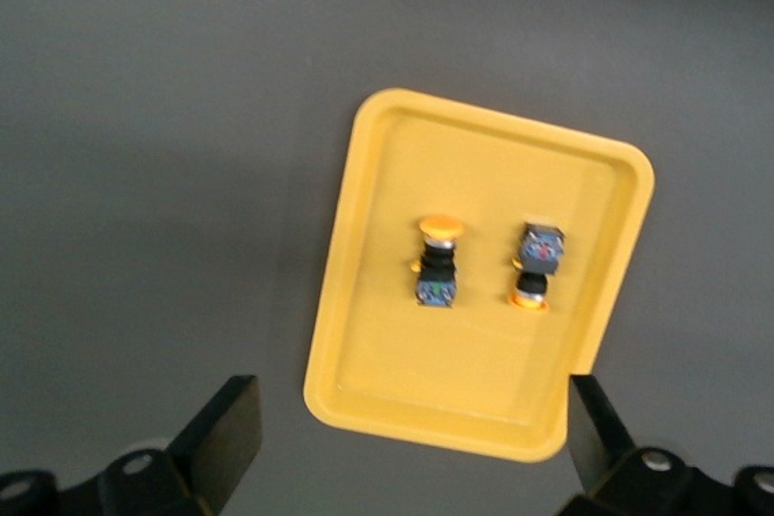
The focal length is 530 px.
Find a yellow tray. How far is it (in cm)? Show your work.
Position in the image: (466, 376)
Edges: (331, 248), (608, 315)
Size in the image = sqrt((608 - 331)^2 + (315 - 248)^2) = 285 px
True size ≈ 26.4 cm
Distance from the camera = focal length * true size / size in the image = 530 * 26.4 / 285 = 49.1 cm
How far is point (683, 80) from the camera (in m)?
0.463
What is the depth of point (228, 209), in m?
0.489
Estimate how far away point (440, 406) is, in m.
0.544
